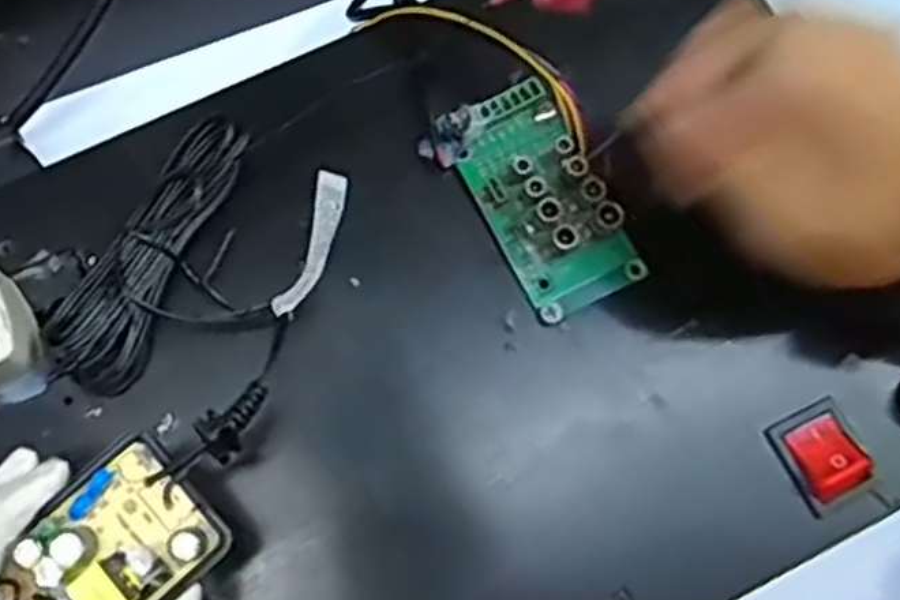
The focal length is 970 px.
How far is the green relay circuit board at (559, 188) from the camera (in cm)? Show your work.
Edges: (489, 98), (599, 300)
Real size ≈ 7.7 cm
Size in the image = √((599 - 489)² + (300 - 98)²) = 230 px
Depth = focal length · real size / size in the image = 970 · 7.7 / 230 = 32.5 cm
